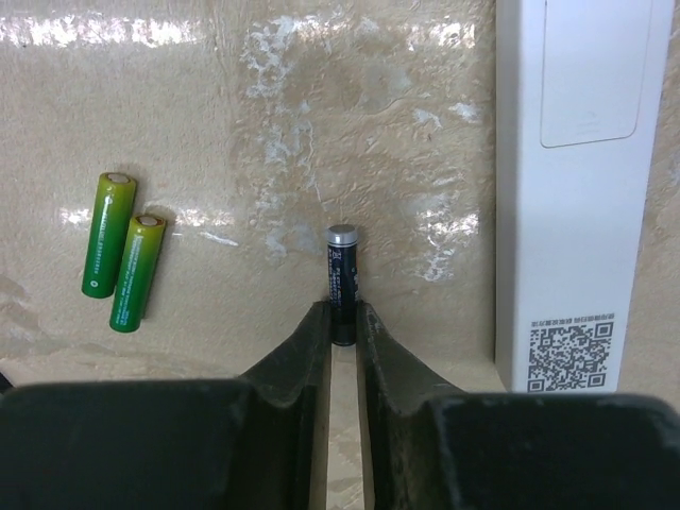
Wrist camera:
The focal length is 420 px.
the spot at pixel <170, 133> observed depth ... 0.128 m
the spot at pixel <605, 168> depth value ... 0.108 m
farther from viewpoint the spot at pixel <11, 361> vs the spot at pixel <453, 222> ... The spot at pixel <11, 361>
